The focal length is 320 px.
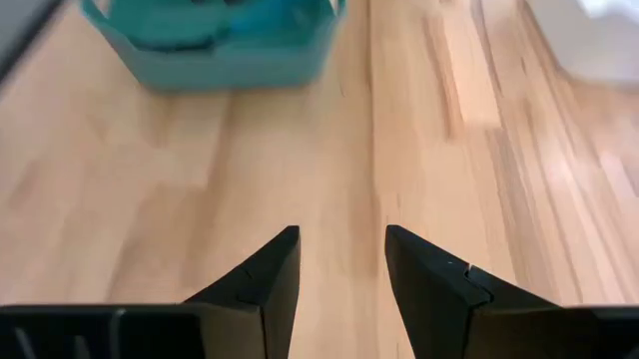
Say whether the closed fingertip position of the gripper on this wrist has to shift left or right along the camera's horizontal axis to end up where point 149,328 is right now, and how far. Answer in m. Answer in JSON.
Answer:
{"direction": "left", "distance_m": 0.029}

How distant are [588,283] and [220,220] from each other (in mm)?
295

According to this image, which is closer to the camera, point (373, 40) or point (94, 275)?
point (94, 275)

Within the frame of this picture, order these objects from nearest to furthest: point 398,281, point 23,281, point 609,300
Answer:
point 398,281 < point 23,281 < point 609,300

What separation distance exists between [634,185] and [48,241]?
50.3 cm

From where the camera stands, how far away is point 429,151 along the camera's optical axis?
0.988 ft

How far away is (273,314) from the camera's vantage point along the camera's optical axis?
0.063m

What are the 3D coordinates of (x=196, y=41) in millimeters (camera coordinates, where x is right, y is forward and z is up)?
(-124, 330, 144)

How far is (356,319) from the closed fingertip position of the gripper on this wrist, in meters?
0.138

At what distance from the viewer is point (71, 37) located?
0.321m

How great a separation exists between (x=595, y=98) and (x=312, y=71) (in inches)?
12.91

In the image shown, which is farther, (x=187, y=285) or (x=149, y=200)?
(x=149, y=200)

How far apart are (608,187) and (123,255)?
424 millimetres

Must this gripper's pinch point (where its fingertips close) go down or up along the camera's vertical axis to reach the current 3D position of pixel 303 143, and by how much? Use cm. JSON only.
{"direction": "up", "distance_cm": 5.3}

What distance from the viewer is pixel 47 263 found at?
217 mm

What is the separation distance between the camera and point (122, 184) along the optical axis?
251 mm

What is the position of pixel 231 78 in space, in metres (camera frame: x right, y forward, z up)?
(-0.078, 0.293, 0.094)

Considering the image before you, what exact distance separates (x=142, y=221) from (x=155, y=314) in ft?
0.768

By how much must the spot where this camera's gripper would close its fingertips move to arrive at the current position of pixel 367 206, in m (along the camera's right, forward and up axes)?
(0.031, 0.156, -0.003)

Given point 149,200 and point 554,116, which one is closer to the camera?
point 149,200

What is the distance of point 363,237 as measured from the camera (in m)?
0.252

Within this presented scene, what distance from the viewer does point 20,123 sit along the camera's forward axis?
26.8 centimetres

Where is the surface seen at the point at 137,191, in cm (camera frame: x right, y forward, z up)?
(-13.9, 24.9, -0.8)

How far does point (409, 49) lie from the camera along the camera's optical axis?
1.209 feet

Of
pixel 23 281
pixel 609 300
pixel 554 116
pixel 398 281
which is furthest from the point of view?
pixel 554 116

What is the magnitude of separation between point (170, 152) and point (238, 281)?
23.5 cm

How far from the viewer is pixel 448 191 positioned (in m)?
0.281
